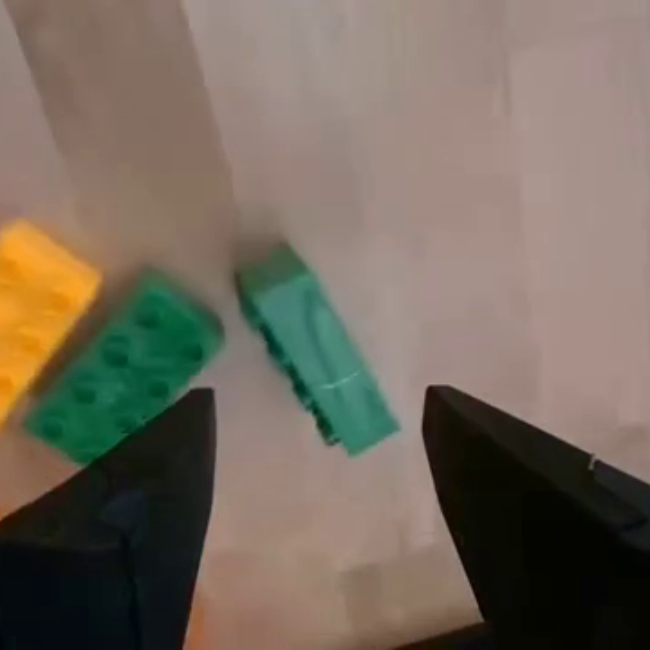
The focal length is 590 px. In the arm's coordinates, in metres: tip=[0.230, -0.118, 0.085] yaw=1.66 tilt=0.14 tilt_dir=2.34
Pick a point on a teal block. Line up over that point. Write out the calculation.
Teal block: at (315, 349)
Going straight down, the gripper lands at: (274, 331)
Error right in the image ≈ 0.012 m
Error up in the image ≈ -0.006 m
Image right, in the arm's axes = (cos(yaw), sin(yaw)) = (cos(1.66), sin(1.66)) = (-0.089, 0.996)
Image up, in the arm's axes = (-sin(yaw), cos(yaw)) = (-0.996, -0.089)
Move = error right × image right + error up × image up = 0.012 × (-0.089, 0.996) + (-0.006) × (-0.996, -0.089) = (0.005, 0.012) m
New position = tip + move = (0.230, -0.118) + (0.005, 0.012) = (0.235, -0.106) m
Length of the move = √(0.005² + 0.012²) = 0.013 m
Lined up before the move (within 0.02 m)? 0.013 < 0.02, so yes
